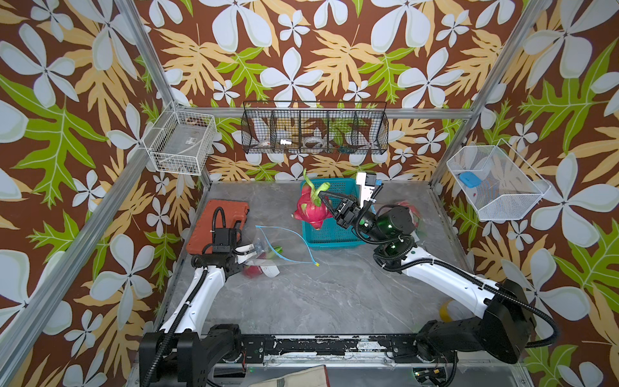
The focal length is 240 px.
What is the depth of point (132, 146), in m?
0.732
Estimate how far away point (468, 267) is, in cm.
98.2
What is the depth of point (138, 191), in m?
0.762
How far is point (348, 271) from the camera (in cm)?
92.6
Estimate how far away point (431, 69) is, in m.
0.828
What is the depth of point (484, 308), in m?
0.416
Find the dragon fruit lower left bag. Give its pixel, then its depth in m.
(253, 271), 0.825 m
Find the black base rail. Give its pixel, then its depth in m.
(259, 348), 0.756 m
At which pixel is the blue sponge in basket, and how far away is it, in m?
(468, 178), 0.875 m
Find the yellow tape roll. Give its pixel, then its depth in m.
(446, 315), 0.785 m
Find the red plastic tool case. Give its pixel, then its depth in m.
(233, 212), 1.035 m
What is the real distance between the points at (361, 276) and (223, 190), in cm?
78.3
